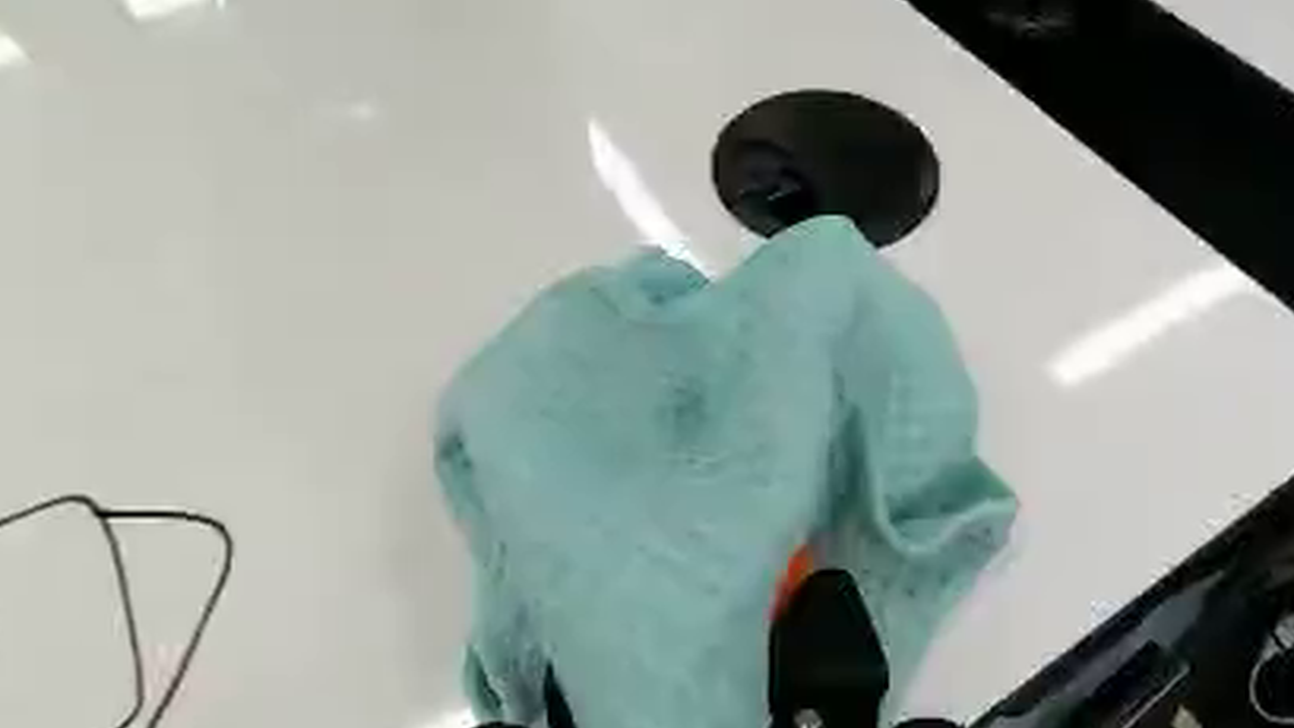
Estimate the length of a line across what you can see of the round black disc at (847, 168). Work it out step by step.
Physical size ≈ 8.9 cm
Edge pixels: (712, 154), (939, 178)
Apparent size = sqrt((939 - 712)^2 + (178 - 154)^2) = 228 px
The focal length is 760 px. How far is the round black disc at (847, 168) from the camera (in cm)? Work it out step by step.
Distance = focal length * physical size / apparent size = 760 * 8.9 / 228 = 29.7 cm
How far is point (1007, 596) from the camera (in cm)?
21.5
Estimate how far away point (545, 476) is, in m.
0.138
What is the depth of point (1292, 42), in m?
0.329
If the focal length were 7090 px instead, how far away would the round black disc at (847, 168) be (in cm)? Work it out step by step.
Distance = focal length * physical size / apparent size = 7090 * 8.9 / 228 = 276.8 cm
